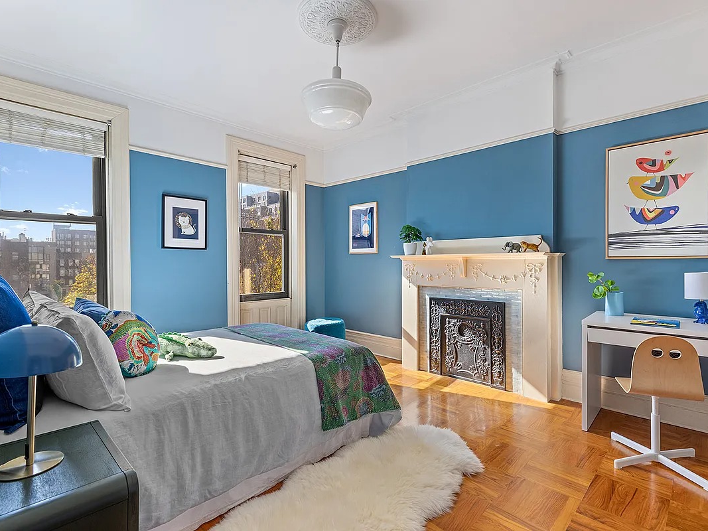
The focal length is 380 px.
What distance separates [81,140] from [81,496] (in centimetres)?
337

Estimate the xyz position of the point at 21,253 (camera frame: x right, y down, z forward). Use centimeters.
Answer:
(-269, -10, 311)

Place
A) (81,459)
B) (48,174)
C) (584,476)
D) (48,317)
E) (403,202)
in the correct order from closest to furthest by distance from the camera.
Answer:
(81,459)
(48,317)
(584,476)
(48,174)
(403,202)

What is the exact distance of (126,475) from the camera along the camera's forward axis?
3.27 ft

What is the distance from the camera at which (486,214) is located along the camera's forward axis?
362 cm

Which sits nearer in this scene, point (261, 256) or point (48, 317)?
point (48, 317)

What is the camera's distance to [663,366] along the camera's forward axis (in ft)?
6.95

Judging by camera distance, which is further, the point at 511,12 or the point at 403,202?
the point at 403,202

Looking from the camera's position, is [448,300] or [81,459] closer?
[81,459]

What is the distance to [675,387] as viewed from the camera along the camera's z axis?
2101 mm

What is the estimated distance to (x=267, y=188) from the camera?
15.8ft

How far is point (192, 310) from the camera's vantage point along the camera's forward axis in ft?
13.1

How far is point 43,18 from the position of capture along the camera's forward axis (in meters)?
2.53

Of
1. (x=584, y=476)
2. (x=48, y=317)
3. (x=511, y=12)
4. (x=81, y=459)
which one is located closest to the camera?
(x=81, y=459)

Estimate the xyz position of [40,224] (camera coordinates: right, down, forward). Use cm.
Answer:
(-261, -34, 319)

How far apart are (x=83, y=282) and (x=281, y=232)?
7.25 ft

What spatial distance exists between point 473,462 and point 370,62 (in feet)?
9.69

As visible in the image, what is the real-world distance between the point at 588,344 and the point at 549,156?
5.16ft

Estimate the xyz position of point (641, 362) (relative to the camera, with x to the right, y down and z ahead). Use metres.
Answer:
(1.65, 0.55, 2.15)

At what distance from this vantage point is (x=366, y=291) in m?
4.85

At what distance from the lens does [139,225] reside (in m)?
3.63

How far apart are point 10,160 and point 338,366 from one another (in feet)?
10.2

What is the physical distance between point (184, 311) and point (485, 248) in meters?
3.08
